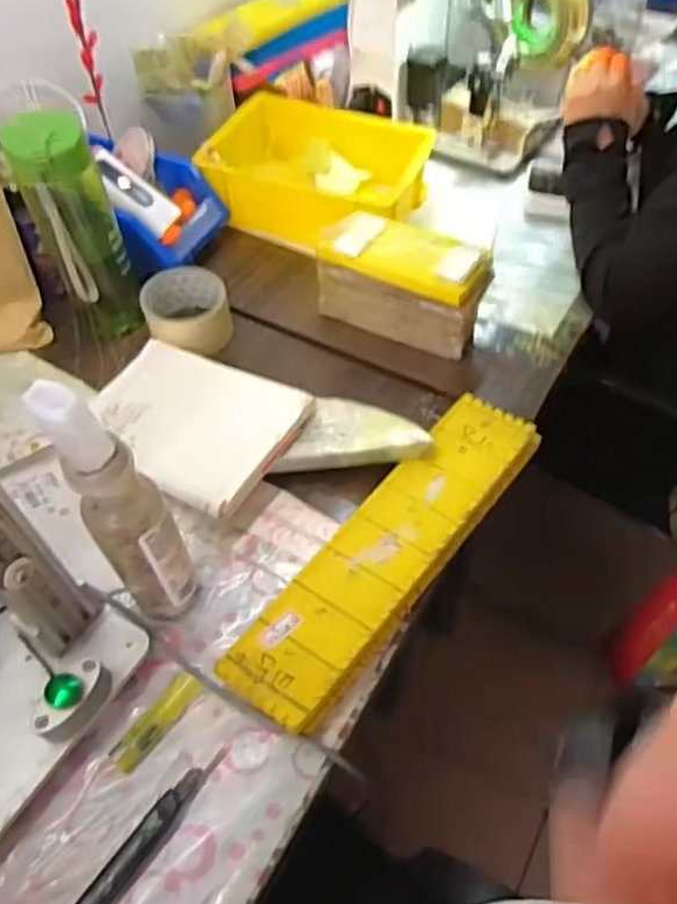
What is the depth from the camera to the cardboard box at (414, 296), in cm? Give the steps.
Opposite edges: (314, 250), (479, 305)
Real size across the view ≈ 17.8 cm
Size in pixels = sqrt((479 - 314)^2 + (305 - 250)^2) = 174 px
Focal length ≈ 670 px
Depth = focal length * real size / size in pixels = 670 * 17.8 / 174 = 68.5 cm
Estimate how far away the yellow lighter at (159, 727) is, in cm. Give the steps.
Opposite edges: (195, 680), (115, 769)
Real size across the view ≈ 8.8 cm
Size in pixels = sqrt((195 - 115)^2 + (769 - 680)^2) = 120 px
Depth = focal length * real size / size in pixels = 670 * 8.8 / 120 = 49.1 cm
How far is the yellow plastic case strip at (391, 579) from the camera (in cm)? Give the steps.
Opposite edges: (497, 408), (257, 706)
Real size across the view ≈ 32.3 cm
Size in pixels = sqrt((497 - 257)^2 + (706 - 408)^2) = 383 px
Depth = focal length * real size / size in pixels = 670 * 32.3 / 383 = 56.5 cm
